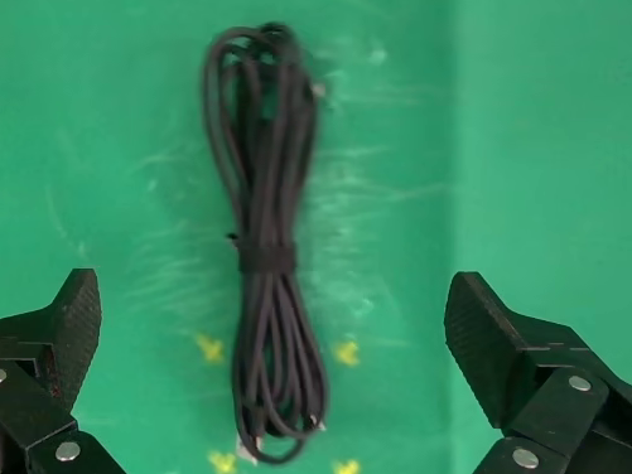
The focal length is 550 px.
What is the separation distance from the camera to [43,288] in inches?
10.02

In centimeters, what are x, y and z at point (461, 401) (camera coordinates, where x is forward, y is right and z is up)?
(25.7, 6.5, -7.5)

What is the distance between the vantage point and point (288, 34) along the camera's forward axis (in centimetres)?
23.0

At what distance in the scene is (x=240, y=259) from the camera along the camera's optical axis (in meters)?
0.238

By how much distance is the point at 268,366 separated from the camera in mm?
244

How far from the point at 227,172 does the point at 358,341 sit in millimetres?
97

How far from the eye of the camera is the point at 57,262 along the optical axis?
9.96 inches

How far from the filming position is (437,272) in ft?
0.818

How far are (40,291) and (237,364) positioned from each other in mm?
105

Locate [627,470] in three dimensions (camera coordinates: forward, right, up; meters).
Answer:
(0.107, 0.056, -0.043)

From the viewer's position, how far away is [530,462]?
0.286 ft

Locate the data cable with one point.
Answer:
[266, 248]

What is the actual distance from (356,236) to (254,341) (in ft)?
0.212

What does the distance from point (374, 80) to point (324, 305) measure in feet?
0.329

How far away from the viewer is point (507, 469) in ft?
0.280
